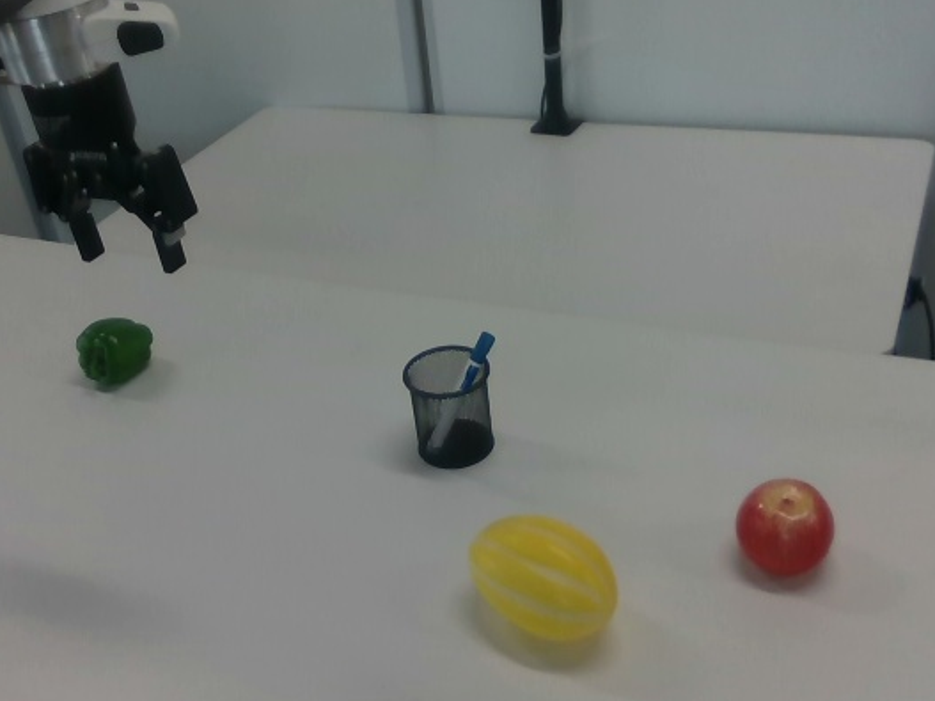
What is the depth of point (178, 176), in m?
0.836
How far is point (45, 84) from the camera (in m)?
0.796
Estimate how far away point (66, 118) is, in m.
0.800
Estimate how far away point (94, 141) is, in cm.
81.3
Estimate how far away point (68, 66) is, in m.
0.776
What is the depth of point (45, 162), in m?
0.882
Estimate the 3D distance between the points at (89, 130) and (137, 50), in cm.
7.0
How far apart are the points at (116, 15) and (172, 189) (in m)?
0.133
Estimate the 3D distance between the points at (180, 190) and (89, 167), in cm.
7.6
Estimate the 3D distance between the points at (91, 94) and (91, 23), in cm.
5.3
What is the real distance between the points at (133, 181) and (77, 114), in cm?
7.3
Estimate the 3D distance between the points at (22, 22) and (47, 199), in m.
0.179
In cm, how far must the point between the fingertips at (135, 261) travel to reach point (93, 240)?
4.7
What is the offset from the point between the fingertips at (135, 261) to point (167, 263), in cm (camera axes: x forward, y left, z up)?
-3.7, -3.5, -0.4
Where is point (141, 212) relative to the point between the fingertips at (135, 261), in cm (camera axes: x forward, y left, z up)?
-5.8, -1.9, 3.5
